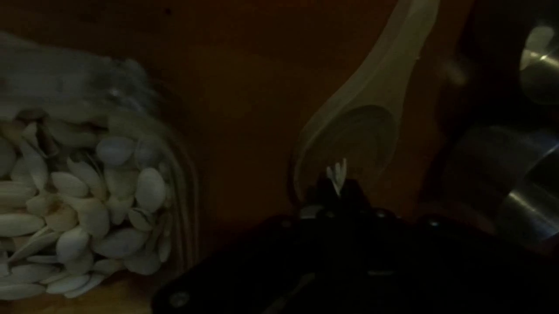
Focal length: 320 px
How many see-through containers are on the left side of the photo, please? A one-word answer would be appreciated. One
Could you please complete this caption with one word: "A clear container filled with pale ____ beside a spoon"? Seeds
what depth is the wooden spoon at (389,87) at Roughly 158 mm.
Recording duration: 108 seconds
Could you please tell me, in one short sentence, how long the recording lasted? The recording lasted 108 seconds.
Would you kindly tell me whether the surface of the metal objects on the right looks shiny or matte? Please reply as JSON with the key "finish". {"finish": "shiny"}
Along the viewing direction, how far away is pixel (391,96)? Roughly 162 mm.
